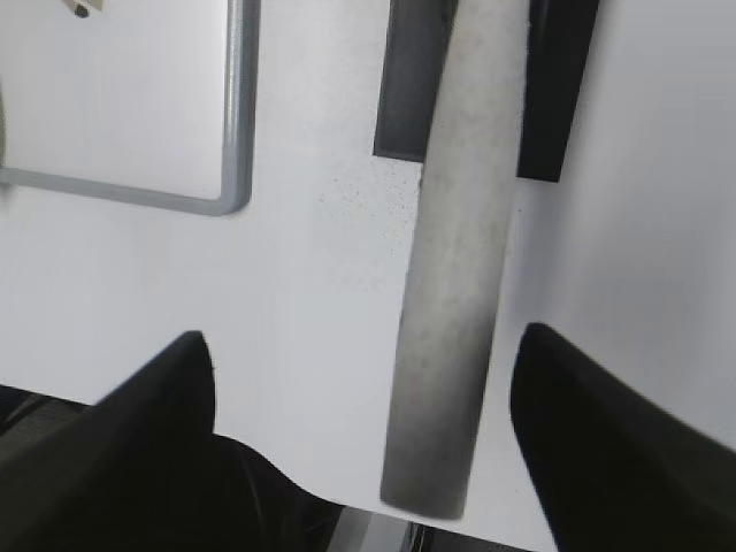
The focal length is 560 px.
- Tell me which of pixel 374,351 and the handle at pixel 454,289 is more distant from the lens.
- Pixel 374,351.
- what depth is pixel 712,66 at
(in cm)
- 21.4 centimetres.
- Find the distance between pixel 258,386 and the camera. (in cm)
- 29.2 centimetres.
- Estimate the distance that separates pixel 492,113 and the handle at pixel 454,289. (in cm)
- 3.3 centimetres.
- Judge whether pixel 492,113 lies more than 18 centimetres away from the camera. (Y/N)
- N.
